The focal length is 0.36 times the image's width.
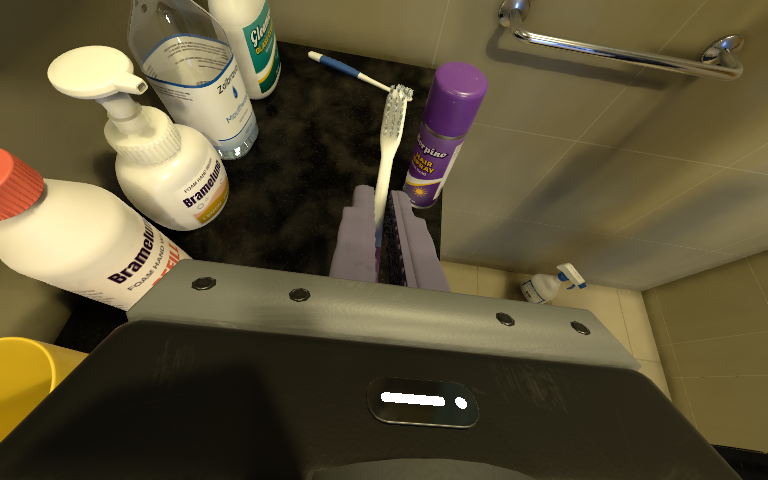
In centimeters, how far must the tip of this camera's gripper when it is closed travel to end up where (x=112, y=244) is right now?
17.9

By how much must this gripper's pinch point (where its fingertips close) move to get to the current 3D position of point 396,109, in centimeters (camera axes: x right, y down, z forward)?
(1.0, -5.5, -1.3)

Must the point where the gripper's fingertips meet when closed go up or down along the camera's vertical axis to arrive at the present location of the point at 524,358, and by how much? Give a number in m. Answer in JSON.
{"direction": "down", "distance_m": 0.047}

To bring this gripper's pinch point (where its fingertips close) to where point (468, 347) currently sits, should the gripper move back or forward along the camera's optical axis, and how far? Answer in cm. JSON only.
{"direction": "back", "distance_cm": 12.1}

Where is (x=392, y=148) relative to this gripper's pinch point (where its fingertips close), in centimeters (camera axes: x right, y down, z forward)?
(0.8, -3.4, -0.5)

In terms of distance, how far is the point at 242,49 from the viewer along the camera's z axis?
14.45 inches

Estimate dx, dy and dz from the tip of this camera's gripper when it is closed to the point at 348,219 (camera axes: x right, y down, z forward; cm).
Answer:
(-1.3, 1.2, -5.3)

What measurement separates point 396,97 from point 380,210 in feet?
0.218

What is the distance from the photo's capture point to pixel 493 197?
0.824m

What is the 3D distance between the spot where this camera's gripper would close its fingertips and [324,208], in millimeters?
196

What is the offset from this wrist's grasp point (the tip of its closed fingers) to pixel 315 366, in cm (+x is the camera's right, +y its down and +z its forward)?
(-0.9, 4.3, -13.3)

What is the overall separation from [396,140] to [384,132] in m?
0.014

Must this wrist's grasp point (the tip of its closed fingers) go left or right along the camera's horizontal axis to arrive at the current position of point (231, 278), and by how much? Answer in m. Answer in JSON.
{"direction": "left", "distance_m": 0.032}

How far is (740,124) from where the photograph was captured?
0.547 m

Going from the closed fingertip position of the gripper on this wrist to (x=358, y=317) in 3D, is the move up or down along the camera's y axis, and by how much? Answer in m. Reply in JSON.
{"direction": "down", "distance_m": 0.038}

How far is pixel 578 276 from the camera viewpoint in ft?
3.169

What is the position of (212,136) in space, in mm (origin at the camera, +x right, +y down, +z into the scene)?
(-198, -120, 343)

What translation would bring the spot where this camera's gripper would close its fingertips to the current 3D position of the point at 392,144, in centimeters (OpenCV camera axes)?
(0.8, -3.7, -0.5)

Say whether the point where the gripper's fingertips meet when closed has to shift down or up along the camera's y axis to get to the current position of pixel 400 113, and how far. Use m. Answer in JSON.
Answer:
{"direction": "up", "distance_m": 0.054}
